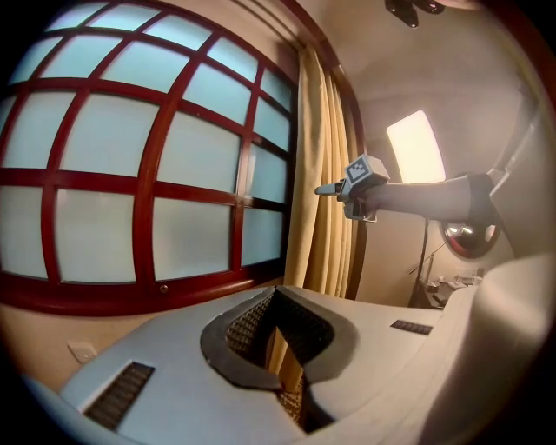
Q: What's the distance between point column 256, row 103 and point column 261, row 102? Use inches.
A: About 1.6 inches apart.
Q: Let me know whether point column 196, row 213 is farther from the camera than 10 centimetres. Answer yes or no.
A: yes
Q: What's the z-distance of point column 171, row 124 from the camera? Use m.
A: Looks like 0.253 metres.
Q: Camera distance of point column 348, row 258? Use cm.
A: About 70.6 centimetres from the camera.
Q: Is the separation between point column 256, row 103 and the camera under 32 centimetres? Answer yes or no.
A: no
